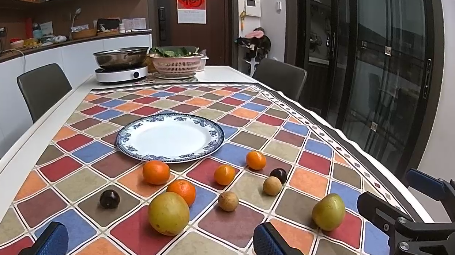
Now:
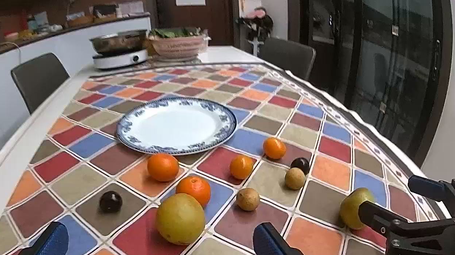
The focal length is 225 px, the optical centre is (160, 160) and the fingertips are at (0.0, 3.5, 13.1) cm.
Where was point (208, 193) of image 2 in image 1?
[194, 195]
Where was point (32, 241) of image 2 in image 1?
[37, 231]
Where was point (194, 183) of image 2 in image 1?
[181, 185]
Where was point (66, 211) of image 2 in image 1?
[69, 206]
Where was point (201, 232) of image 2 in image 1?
[186, 226]
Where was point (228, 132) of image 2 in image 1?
[216, 146]
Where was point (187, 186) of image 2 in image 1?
[176, 187]
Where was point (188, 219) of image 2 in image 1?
[176, 215]
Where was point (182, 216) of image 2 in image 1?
[171, 213]
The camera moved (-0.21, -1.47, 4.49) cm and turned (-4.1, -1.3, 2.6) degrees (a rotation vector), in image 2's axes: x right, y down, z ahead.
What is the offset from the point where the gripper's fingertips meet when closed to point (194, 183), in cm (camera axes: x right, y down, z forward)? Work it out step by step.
Same point in image 1: (181, 185)
Lens distortion: small
Corrected for the turn = (181, 185) rotated by (4.1, 1.3, -2.6) degrees = (187, 168)
Shift in y = 168 - 183 = -15 px
Pixels from centre = 168 - 160 = 8 px
Depth = (focal length * move down - pixels from centre * move ahead) / shift = (225 * (-1.47) - 8 * 4.49) / (-15) = (-330.75 - 35.92) / (-15) = -366.67 / (-15) = 24.4 cm
Right of the camera = (x - centre x) * depth / focal length = (194 - 160) * 24.4 / 225 = 3.7 cm
Down from the camera = (y - centre y) * depth / focal length = (183 - 160) * 24.4 / 225 = 2.5 cm
From the fingertips = (right, down, depth) - fingertips = (3.7, 2.5, 24.4) - (0.0, 3.5, 13.1) = (3.7, -1.0, 11.3) cm
Between the fingers? no
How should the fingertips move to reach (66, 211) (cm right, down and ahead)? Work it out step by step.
Same point in image 1: (69, 206)
Lens distortion: small
Corrected for the turn = (69, 206) rotated by (4.1, 1.3, -2.6) degrees = (78, 193)
Shift in y = 193 - 211 = -18 px
Pixels from centre = 193 - 160 = 33 px
Depth = (focal length * move down - pixels from centre * move ahead) / shift = (225 * (-1.47) - 33 * 4.49) / (-18) = (-330.75 - 148.17) / (-18) = -478.92 / (-18) = 26.6 cm
Right of the camera: about -12.1 cm
Down from the camera: about 6.6 cm
From the fingertips = (right, down, depth) - fingertips = (-12.1, 6.6, 26.6) - (0.0, 3.5, 13.1) = (-12.1, 3.1, 13.5) cm
Between the fingers? no
